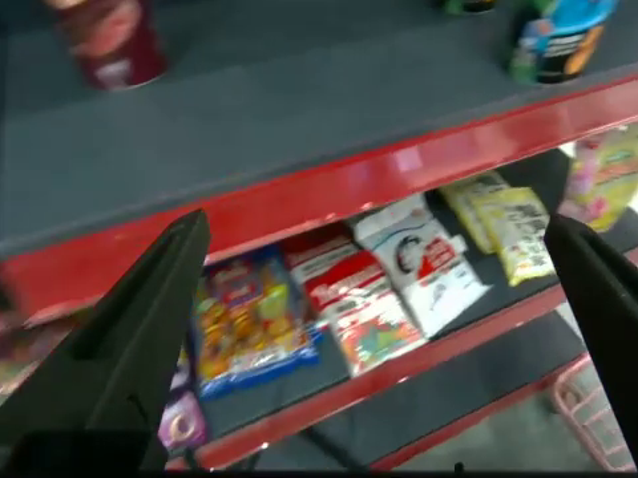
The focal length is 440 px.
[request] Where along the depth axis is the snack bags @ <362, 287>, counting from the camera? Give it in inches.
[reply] 26.0 in.
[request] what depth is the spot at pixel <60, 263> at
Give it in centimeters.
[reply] 26.6 cm.
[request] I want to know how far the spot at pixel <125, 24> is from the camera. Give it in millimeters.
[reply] 334 mm.
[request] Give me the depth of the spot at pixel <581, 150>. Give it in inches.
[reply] 26.0 in.
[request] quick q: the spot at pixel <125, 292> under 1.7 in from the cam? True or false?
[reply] False.
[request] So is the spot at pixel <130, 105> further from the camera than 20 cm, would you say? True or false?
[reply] True.
